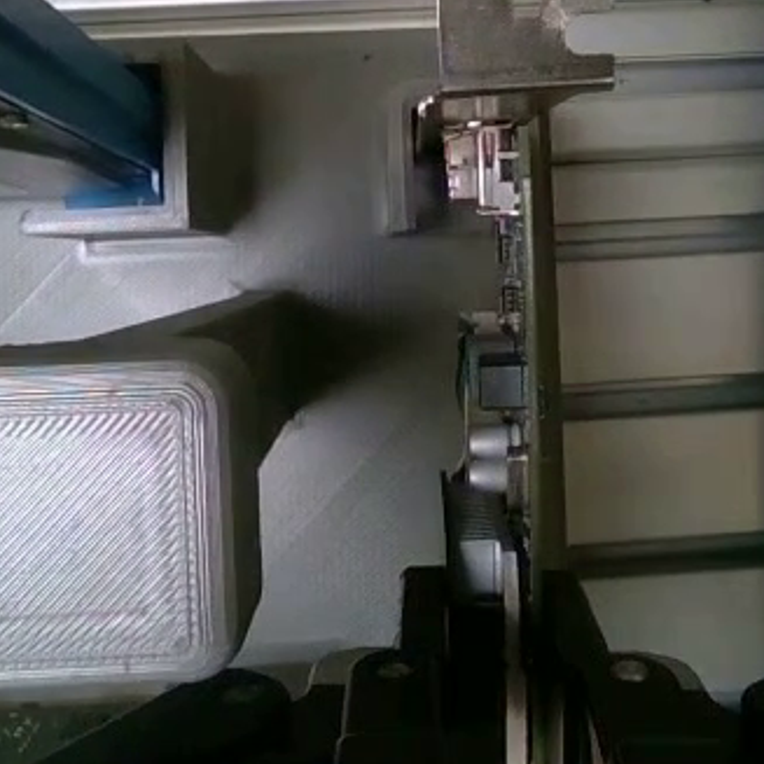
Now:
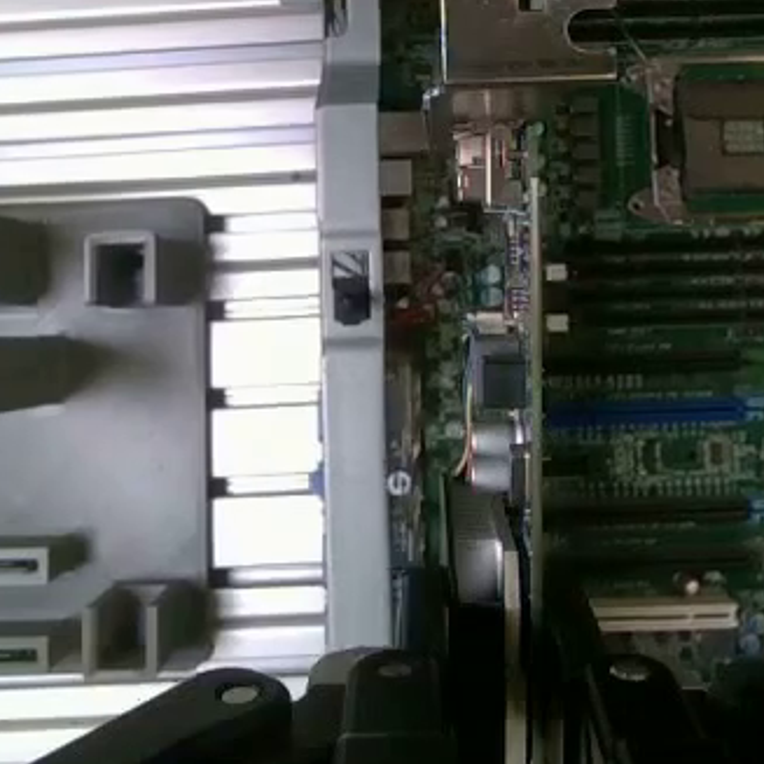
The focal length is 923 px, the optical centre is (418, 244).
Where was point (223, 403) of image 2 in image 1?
[584, 410]
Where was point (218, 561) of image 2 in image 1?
hidden
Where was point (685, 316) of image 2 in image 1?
out of view
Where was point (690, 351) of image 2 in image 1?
out of view
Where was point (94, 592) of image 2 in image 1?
out of view
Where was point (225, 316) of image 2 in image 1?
[585, 253]
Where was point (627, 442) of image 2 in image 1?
out of view
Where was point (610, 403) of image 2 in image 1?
out of view
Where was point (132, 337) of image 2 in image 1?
[421, 294]
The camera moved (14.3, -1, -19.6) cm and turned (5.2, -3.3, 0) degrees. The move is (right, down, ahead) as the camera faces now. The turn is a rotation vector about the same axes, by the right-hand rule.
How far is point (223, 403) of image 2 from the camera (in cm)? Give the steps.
Same point in image 1: (584, 410)
Lens distortion: small
Corrected for the turn = (584, 410) rotated by (-5.2, 3.3, 0) degrees = (644, 501)
Disparity in x = 644 - 223 = 421 px
Pixels from centre = 644 - 418 = 226 px
Depth = (focal length * move right - pixels from centre * move ahead) / disparity = (923 * 14.3 - 226 * (-19.6)) / 421 = (13198.9 - (-4429.6)) / 421 = 17628.5 / 421 = 41.9 cm
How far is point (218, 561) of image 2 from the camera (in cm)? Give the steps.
Same point in image 1: hidden, so can't triangulate
Depth ≈ 40.9 cm
